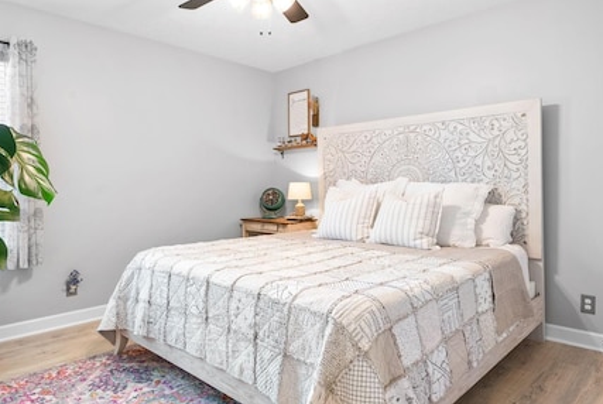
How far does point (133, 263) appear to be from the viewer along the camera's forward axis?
2.78m

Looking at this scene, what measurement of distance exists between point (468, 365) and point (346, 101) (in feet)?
9.50

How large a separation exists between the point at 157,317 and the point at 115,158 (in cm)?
184

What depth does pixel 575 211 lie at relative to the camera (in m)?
2.89

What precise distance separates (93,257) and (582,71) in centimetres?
402

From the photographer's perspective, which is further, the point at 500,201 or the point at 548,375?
the point at 500,201

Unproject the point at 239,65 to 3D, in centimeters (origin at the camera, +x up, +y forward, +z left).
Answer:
(153, 471, 69)

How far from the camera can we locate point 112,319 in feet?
9.07

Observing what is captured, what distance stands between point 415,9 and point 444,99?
0.78 metres

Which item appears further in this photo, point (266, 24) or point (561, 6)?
point (266, 24)

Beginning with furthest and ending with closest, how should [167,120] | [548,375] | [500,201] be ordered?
1. [167,120]
2. [500,201]
3. [548,375]

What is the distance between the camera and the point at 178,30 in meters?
3.72

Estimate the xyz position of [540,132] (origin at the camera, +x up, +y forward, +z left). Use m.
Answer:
(0.49, 2.90, -1.66)

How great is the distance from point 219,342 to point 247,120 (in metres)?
3.18

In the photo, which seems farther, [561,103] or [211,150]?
[211,150]

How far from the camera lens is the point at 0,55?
3216 millimetres

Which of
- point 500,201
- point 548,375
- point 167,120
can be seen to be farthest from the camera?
point 167,120

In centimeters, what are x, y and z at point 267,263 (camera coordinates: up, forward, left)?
(-33, 241, 18)

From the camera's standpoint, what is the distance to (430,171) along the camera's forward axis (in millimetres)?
3537

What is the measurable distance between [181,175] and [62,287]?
1.37 metres

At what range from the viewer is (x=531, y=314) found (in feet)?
8.96

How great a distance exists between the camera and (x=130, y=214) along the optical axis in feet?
12.9

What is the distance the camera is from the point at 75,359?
292cm
